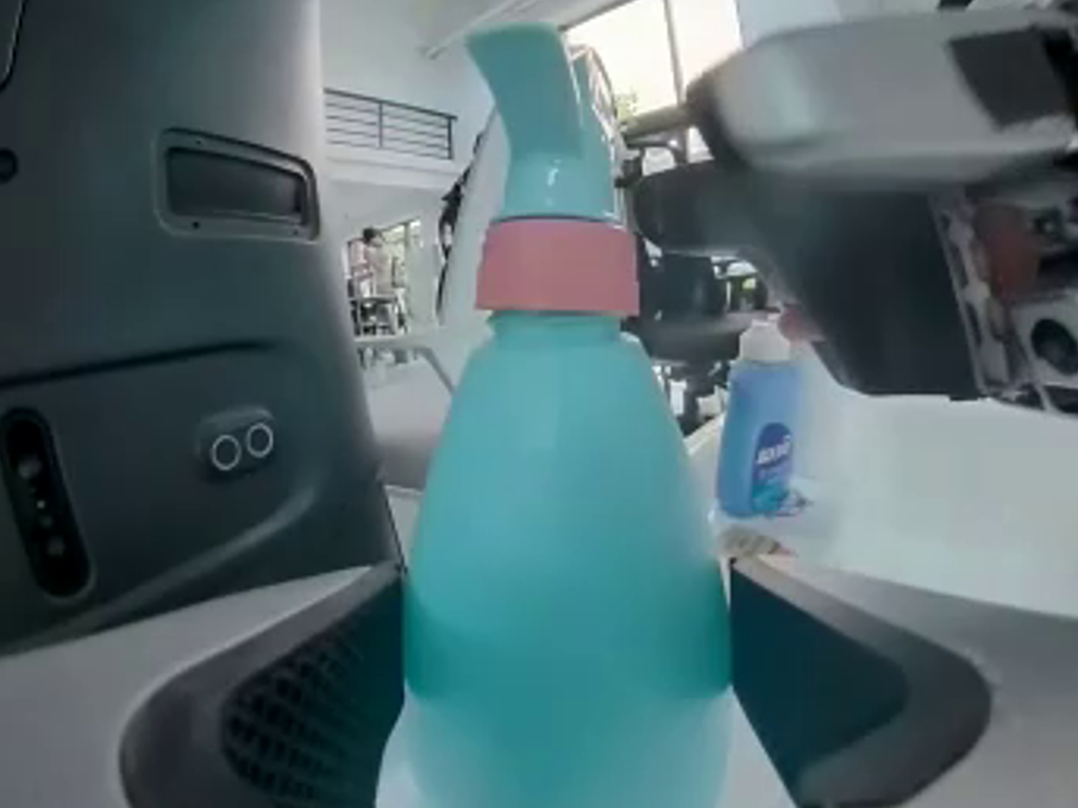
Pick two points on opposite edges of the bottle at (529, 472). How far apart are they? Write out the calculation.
Physical span: about 4.5 cm
Edges: (427, 472), (690, 472)
Apparent span = 690 - 427 = 263 px
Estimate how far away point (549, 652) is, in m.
0.066
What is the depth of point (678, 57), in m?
4.746
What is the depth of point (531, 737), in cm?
6.5
